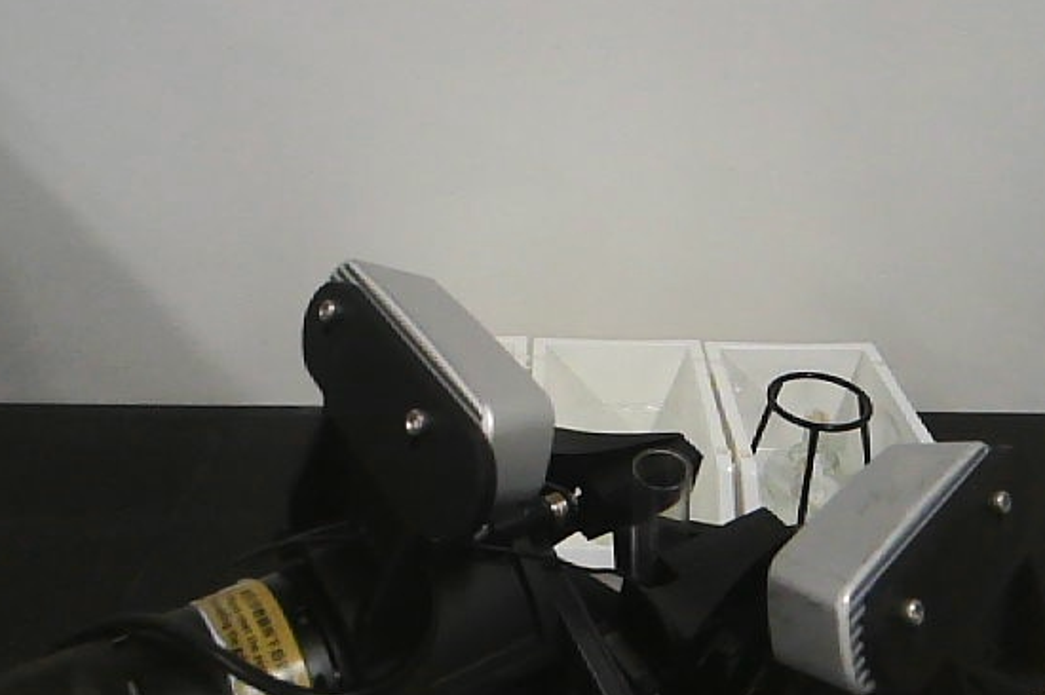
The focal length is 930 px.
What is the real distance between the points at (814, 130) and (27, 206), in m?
0.734
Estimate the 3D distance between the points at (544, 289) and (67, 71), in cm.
47.2
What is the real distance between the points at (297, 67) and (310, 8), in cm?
5.3
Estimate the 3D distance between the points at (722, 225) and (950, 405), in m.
0.318
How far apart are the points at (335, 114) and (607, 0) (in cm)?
26.0
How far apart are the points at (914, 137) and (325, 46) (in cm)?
53.3
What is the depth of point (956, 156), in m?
0.852
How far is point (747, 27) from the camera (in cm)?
80.6
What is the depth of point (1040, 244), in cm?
88.2
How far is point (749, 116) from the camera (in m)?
0.835
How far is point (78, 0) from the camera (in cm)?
80.4
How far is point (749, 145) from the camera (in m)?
0.842
